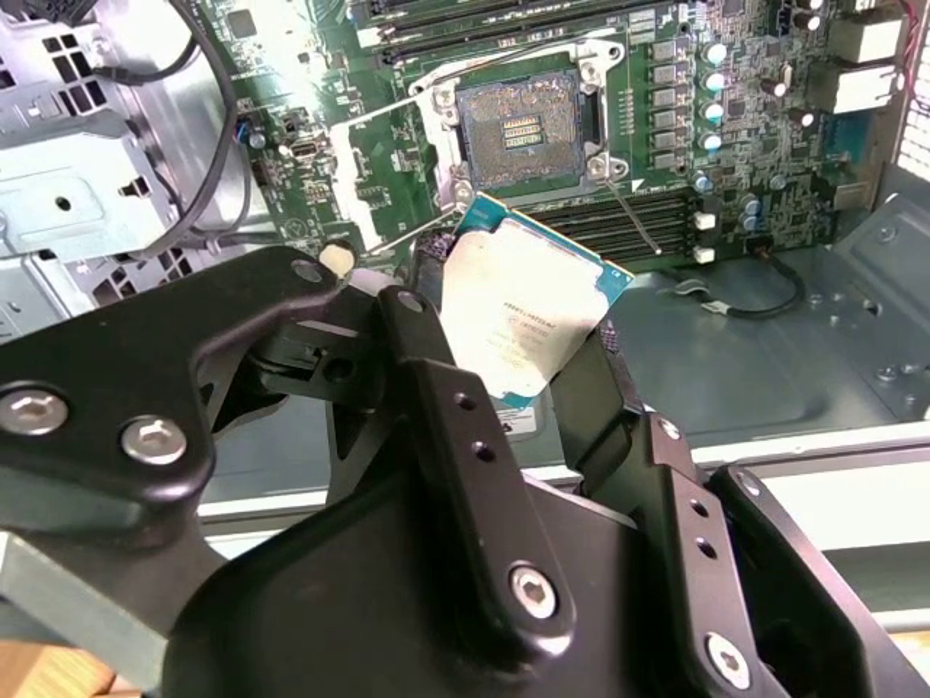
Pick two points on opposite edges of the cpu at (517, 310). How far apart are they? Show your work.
Real size ≈ 4.1 cm
Endpoints: (444, 269), (580, 345)
Size in the image = √((580 - 444)² + (345 - 269)²) = 156 px
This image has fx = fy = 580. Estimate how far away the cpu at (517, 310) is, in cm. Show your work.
Distance = focal length · real size / size in the image = 580 · 4.1 / 156 = 15.2 cm
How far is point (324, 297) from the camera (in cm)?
10.5
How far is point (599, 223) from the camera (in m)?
0.314
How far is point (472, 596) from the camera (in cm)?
6.3
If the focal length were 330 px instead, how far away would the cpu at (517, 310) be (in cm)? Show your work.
Distance = focal length · real size / size in the image = 330 · 4.1 / 156 = 8.7 cm
